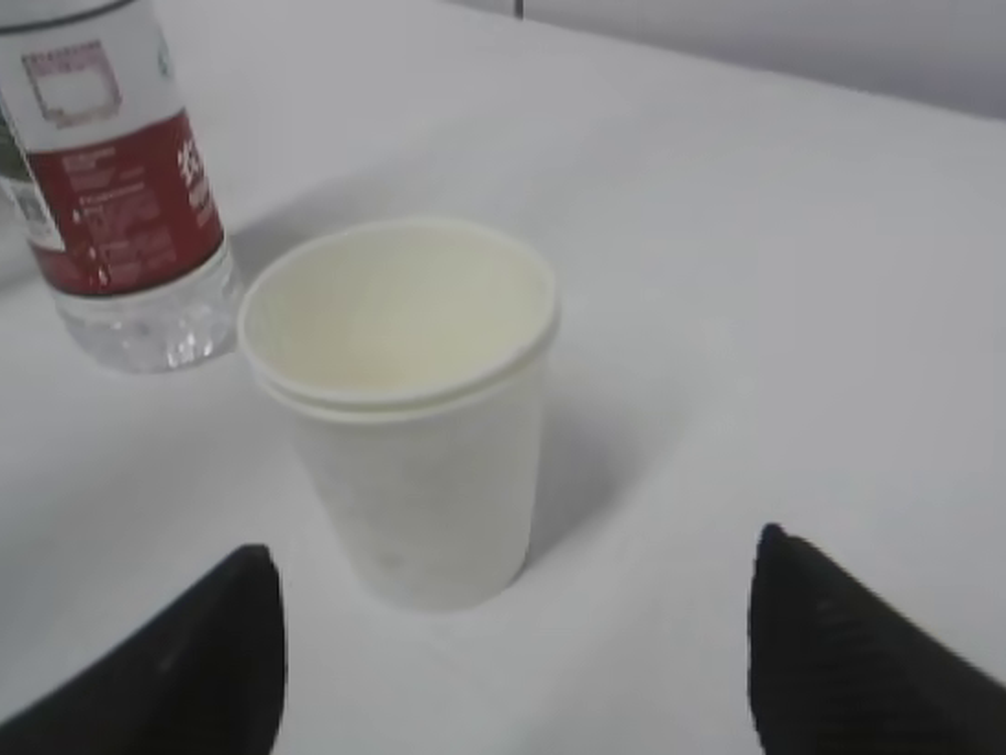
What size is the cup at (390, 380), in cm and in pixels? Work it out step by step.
Actual size: about 9.7 cm
Edge pixels: (366, 581), (410, 220)
Size in pixels = sqrt((410 - 366)^2 + (581 - 220)^2) = 364 px
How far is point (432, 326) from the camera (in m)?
0.244
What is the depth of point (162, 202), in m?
0.288
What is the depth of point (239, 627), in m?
0.101
